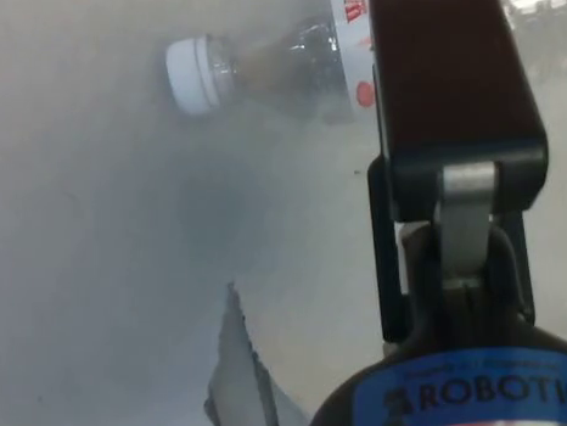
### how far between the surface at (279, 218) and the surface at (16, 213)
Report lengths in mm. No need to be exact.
139 mm.

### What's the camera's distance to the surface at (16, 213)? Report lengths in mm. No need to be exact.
403 mm.

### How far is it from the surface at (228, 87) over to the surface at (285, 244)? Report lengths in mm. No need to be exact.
128 mm.

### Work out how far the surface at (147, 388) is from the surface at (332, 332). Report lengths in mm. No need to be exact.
128 mm.

